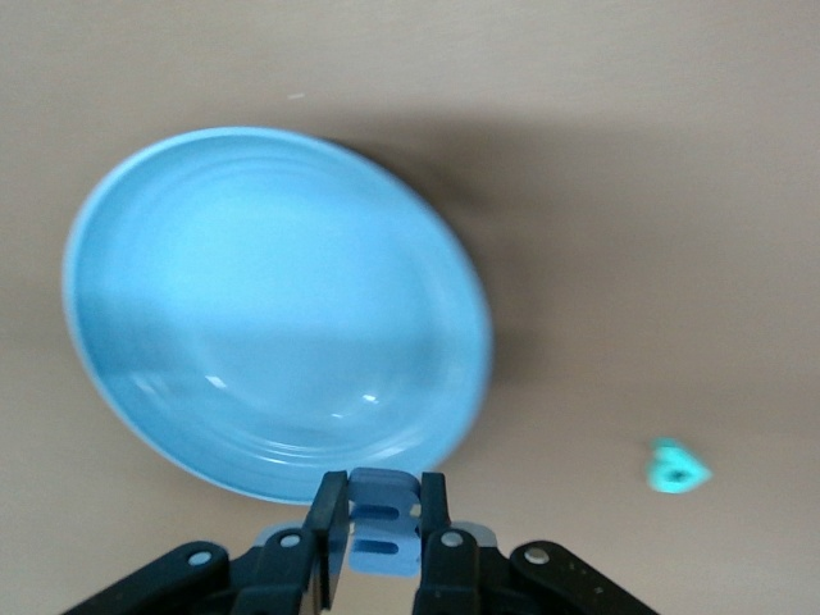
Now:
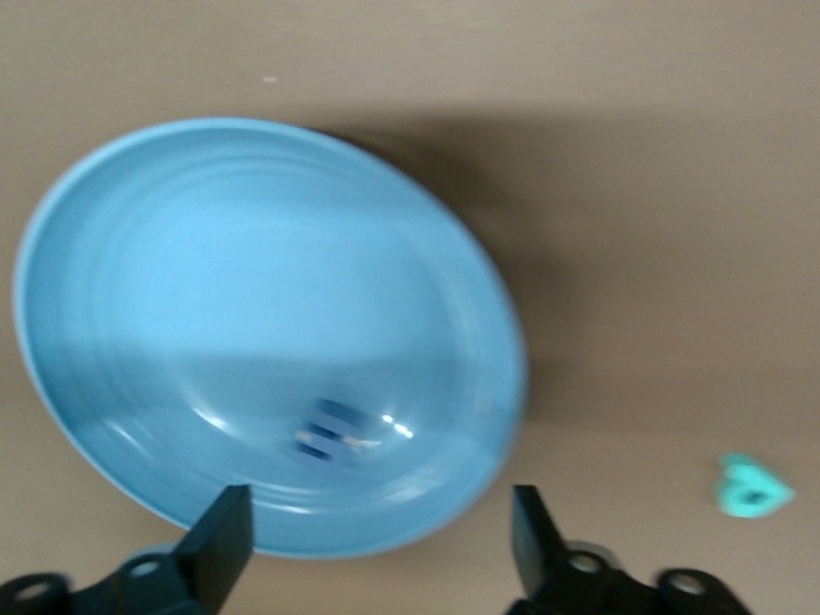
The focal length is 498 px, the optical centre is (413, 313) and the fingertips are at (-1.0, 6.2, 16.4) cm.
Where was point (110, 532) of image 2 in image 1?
[121, 475]
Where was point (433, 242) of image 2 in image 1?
[420, 239]
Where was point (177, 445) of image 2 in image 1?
[192, 403]
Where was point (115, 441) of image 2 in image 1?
[140, 395]
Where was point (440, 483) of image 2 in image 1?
[415, 446]
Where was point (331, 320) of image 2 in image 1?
[330, 302]
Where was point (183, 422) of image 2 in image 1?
[199, 383]
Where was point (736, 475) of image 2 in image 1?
[664, 456]
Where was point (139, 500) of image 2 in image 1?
[157, 448]
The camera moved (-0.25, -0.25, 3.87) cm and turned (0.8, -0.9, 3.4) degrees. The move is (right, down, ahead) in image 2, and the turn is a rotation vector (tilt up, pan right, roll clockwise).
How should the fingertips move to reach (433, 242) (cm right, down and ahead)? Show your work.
Match in image 1: (420, 239)
Lens distortion: small
Corrected for the turn = (420, 239) rotated by (-0.8, 0.9, -3.4) degrees = (424, 246)
Shift in x = 424 - 433 = -9 px, too small to triangulate
Depth ≈ 17.6 cm
Right of the camera = (x - centre x) × depth / focal length = (433 - 413) × 17.6 / 498 = 0.7 cm
Down from the camera = (y - centre y) × depth / focal length = (242 - 313) × 17.6 / 498 = -2.5 cm
From the fingertips = (right, down, depth) - fingertips = (0.7, -2.5, 17.6) - (-1.0, 6.2, 16.4) = (1.7, -8.7, 1.2) cm
Between the fingers? no
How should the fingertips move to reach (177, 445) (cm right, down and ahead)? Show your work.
Match in image 1: (192, 403)
Lens distortion: small
Corrected for the turn = (192, 403) rotated by (-0.8, 0.9, -3.4) degrees = (207, 422)
Shift in x = 207 - 177 = 30 px
Pixels from centre = 207 - 413 = -206 px
Depth = (focal length × move right - pixels from centre × move ahead) / shift = (498 × (-0.25) - (-206) × 3.87) / 30 = (-124.5 - (-797.22)) / 30 = 672.72 / 30 = 22.4 cm
Right of the camera = (x - centre x) × depth / focal length = (177 - 413) × 22.4 / 498 = -10.6 cm
Down from the camera = (y - centre y) × depth / focal length = (445 - 313) × 22.4 / 498 = 5.9 cm
From the fingertips = (right, down, depth) - fingertips = (-10.6, 5.9, 22.4) - (-1.0, 6.2, 16.4) = (-9.6, -0.3, 6.0) cm
Between the fingers? no
